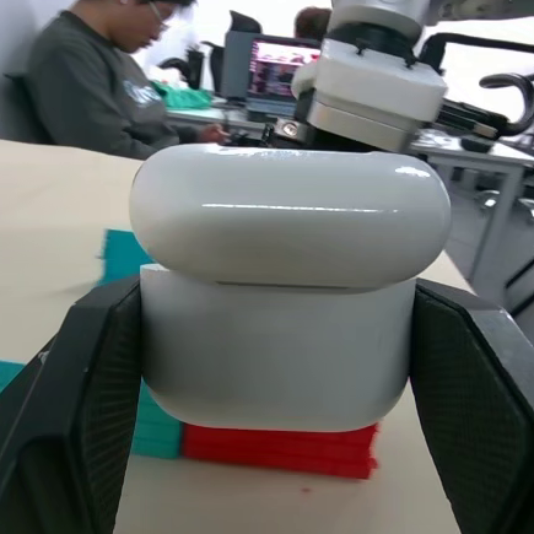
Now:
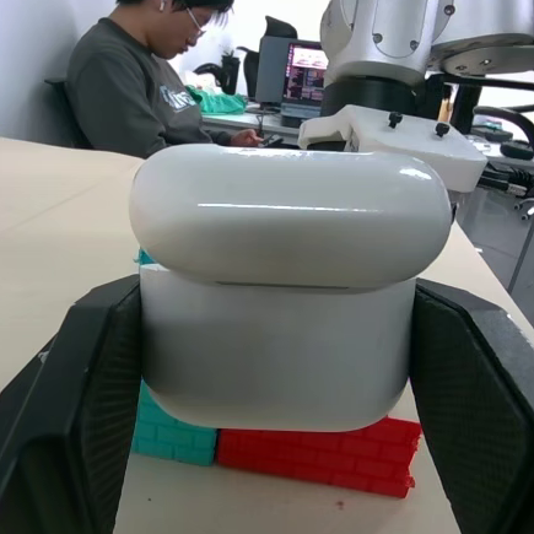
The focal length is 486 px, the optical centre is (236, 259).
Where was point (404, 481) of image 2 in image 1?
[366, 463]
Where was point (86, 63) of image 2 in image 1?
[47, 56]
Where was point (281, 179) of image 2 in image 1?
moved
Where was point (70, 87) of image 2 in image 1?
[31, 82]
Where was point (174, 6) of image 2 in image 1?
[137, 0]
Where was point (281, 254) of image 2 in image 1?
moved
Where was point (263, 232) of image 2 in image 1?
moved
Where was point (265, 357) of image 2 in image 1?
moved
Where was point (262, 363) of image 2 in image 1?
moved
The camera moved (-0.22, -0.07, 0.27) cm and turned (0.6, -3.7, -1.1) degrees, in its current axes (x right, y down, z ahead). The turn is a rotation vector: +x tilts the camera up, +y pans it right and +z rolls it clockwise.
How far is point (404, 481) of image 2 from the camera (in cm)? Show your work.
In image 1: (366, 463)
Lens distortion: small
Corrected for the turn = (366, 463) rotated by (-0.6, 3.7, 1.1) degrees = (397, 476)
Shift in x = 397 − 404 = -7 px, too small to triangulate
Depth ≈ 18.3 cm
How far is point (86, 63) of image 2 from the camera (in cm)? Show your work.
In image 1: (47, 56)
Lens distortion: small
Corrected for the turn = (47, 56) rotated by (-0.6, 3.7, 1.1) degrees = (87, 63)
Shift in x = 87 − 86 = 1 px, too small to triangulate
Depth ≈ 91.6 cm
